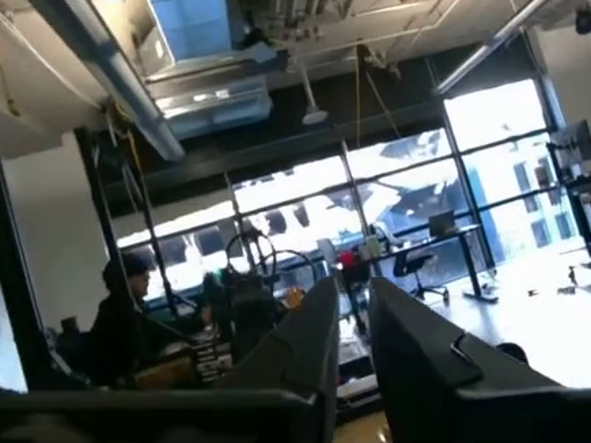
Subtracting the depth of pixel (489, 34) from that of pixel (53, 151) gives -0.81 meters.
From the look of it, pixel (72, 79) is 3.95 meters from the camera.
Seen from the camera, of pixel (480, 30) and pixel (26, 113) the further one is pixel (480, 30).
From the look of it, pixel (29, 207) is 4.17 meters from the camera.
